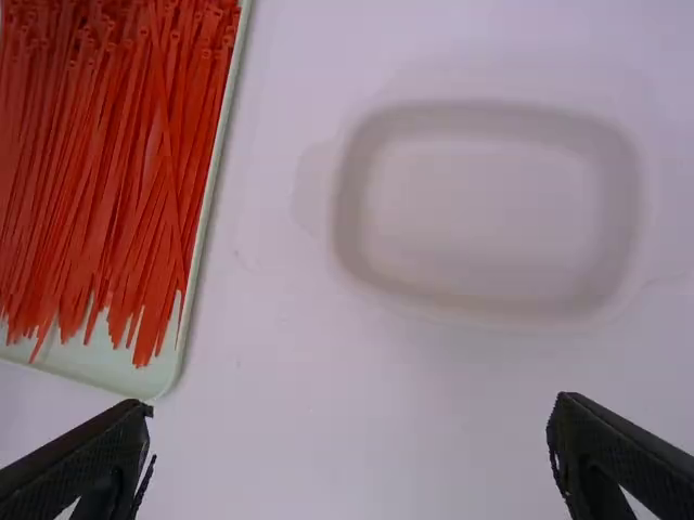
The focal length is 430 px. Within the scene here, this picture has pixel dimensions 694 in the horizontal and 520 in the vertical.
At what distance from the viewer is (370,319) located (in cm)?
31.0

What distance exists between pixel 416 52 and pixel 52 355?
402 mm

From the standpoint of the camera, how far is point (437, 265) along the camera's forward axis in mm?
300

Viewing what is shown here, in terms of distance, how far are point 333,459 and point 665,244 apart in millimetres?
266

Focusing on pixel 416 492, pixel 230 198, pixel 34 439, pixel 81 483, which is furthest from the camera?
pixel 34 439

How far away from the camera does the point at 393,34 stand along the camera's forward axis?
0.32 metres

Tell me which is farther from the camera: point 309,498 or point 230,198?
point 230,198

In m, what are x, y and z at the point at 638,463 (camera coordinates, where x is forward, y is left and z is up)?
(0.067, -0.046, -0.032)

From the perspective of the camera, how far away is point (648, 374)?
26.4 centimetres

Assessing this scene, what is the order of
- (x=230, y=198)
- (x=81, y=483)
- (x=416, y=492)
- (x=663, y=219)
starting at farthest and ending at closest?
(x=230, y=198), (x=416, y=492), (x=663, y=219), (x=81, y=483)

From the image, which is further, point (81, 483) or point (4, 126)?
point (4, 126)

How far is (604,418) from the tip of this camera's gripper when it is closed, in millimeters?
50

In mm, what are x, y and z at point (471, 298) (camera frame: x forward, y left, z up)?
(291, -84, -23)

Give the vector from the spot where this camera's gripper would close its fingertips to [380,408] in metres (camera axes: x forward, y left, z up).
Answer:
(0.208, -0.022, -0.068)

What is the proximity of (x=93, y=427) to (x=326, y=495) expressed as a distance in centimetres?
27.0

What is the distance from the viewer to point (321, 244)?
0.28 metres

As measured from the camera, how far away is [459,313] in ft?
0.92

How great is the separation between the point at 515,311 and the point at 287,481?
0.677ft

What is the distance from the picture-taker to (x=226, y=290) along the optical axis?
13.43 inches

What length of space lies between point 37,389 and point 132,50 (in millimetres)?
314

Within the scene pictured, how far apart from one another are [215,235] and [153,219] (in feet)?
0.19

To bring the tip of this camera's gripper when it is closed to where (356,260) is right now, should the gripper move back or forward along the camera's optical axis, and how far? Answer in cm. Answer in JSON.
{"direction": "forward", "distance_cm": 20.4}

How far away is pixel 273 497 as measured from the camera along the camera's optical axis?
1.042 feet

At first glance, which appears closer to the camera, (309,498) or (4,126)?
(309,498)

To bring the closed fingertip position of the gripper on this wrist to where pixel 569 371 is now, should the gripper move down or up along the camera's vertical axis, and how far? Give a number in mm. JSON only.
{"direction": "down", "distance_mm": 34}

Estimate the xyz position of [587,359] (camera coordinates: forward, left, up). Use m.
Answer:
(0.273, -0.154, -0.061)

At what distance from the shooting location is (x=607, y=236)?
10.42 inches
